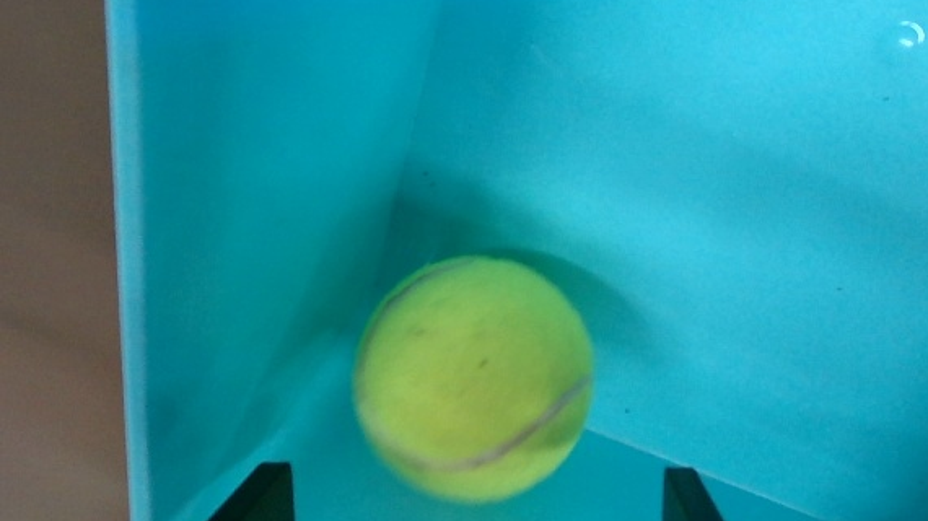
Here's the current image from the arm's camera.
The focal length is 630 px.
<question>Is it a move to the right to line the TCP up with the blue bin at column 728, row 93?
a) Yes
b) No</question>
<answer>a) Yes</answer>
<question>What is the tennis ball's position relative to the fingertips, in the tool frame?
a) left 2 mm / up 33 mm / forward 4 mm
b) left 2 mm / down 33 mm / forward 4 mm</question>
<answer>a) left 2 mm / up 33 mm / forward 4 mm</answer>
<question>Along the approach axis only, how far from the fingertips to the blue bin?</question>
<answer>11 mm</answer>
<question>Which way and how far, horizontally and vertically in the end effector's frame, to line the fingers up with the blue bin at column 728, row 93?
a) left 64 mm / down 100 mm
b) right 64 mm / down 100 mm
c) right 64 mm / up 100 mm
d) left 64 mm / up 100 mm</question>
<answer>c) right 64 mm / up 100 mm</answer>
